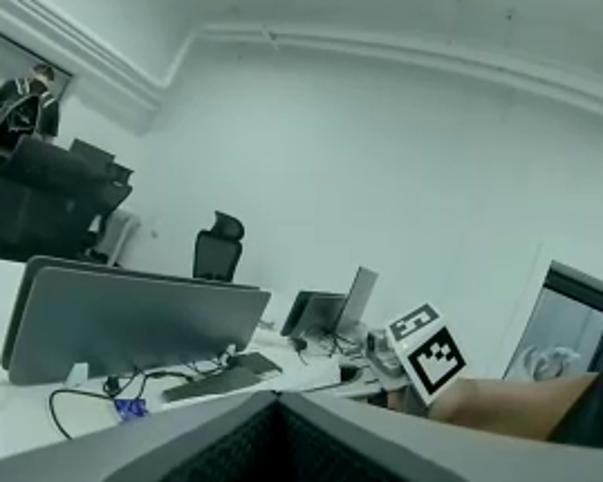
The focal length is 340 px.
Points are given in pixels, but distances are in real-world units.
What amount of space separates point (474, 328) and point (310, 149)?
1.906 metres

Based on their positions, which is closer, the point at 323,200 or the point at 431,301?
the point at 431,301

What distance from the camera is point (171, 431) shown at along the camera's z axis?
0.256 ft

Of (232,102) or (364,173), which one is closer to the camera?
(364,173)

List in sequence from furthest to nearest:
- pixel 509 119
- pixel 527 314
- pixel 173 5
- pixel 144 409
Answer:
pixel 173 5, pixel 509 119, pixel 527 314, pixel 144 409

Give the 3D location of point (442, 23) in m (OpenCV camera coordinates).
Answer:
(1.238, -1.849, 2.502)

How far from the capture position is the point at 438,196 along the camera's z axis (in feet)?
7.952

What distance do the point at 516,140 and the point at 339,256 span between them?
1616 mm

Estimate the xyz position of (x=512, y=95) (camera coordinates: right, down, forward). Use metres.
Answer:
(1.660, -1.119, 2.309)

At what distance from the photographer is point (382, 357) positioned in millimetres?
364

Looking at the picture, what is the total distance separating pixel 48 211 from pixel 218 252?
4.249ft

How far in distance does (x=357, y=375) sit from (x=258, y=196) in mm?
2707

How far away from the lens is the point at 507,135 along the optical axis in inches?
90.10

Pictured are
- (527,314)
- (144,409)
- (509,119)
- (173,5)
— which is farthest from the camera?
(173,5)

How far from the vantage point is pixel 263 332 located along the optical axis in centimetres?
152.3

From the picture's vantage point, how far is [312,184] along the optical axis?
9.204 ft

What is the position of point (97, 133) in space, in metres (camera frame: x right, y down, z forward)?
(-2.264, -1.200, 3.284)

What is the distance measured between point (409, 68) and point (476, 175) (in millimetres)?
1099

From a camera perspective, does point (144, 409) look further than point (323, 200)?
No

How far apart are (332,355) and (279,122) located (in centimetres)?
218.5

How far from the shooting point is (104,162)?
10.529 feet

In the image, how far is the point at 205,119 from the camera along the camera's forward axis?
3348 mm

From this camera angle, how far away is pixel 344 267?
2.604 meters
